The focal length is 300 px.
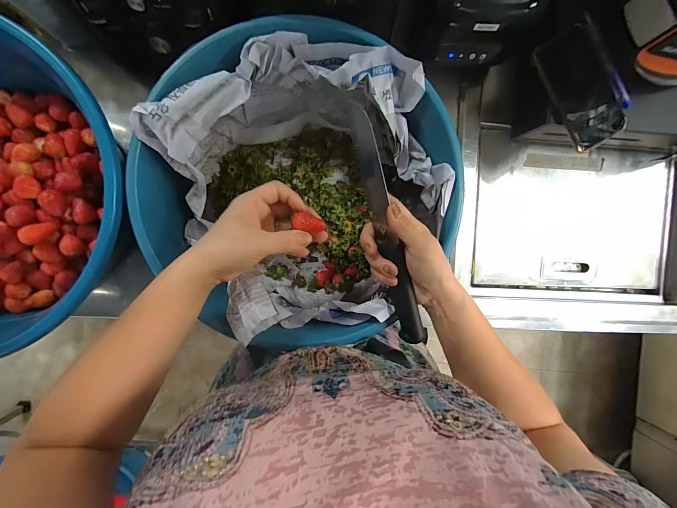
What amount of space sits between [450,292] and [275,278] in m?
0.27

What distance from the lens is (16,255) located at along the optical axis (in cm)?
36.9

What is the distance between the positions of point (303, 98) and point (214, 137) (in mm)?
137

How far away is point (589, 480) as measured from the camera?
20.4 cm

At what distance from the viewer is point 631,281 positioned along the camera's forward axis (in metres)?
0.55

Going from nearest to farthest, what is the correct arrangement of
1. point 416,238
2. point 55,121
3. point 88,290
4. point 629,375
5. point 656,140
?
point 416,238 → point 88,290 → point 55,121 → point 656,140 → point 629,375

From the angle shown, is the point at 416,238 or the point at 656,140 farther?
the point at 656,140

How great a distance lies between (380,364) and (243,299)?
0.15 metres

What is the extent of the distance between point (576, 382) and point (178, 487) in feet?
5.59

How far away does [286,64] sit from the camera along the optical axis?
1.099 ft

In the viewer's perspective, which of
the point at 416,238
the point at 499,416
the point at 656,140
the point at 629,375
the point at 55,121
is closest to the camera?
the point at 499,416

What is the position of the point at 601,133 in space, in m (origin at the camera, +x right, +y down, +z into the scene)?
(0.369, -0.169, 0.416)

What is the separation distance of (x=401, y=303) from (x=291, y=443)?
7.56 inches

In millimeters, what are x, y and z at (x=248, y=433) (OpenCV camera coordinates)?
(-54, 108, 177)

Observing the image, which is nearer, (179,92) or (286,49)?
(179,92)

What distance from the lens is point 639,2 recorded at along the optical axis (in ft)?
1.17

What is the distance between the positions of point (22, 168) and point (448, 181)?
0.50m

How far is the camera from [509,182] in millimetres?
525

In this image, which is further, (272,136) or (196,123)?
(272,136)

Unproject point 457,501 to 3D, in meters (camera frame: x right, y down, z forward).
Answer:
(0.064, 0.133, 0.159)

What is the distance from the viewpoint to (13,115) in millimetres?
370

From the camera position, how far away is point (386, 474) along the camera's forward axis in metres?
0.17

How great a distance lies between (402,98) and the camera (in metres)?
0.36
